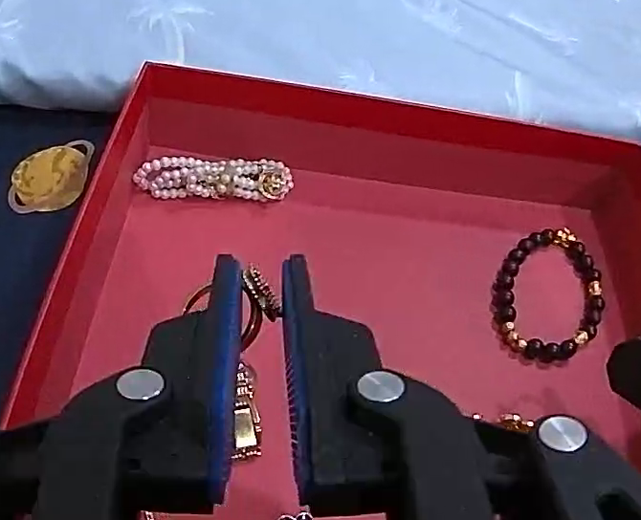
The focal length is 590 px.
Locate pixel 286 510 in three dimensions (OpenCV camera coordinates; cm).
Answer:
(-0.9, 8.6, 18.7)

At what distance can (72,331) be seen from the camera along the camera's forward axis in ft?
0.613

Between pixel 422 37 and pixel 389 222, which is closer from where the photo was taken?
pixel 389 222

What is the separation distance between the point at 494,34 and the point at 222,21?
153mm

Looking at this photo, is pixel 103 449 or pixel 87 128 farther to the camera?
pixel 87 128

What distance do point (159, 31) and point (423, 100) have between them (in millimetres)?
129

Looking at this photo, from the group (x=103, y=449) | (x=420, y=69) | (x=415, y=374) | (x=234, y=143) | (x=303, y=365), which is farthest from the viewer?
(x=420, y=69)

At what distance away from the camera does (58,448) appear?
67 millimetres

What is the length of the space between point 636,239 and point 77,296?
24.0 centimetres

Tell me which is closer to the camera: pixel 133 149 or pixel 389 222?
pixel 133 149

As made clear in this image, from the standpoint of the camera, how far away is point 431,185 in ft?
0.900

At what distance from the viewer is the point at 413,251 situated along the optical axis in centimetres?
25.6

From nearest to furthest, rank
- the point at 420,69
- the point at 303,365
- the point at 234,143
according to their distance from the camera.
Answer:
the point at 303,365 < the point at 234,143 < the point at 420,69

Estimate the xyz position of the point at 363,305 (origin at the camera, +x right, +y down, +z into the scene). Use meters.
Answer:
(0.017, 0.019, 0.238)

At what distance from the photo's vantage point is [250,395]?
0.201 metres

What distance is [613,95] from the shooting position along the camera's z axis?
29.6cm

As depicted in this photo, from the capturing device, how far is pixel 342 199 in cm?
26.4

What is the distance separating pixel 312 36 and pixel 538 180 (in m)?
0.132

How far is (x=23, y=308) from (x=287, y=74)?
0.153 metres

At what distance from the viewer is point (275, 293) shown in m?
0.234

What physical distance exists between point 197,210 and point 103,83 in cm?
7.0

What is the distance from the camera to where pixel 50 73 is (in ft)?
0.761

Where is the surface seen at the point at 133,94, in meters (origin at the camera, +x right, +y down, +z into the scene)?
(-0.073, -0.063, 0.213)
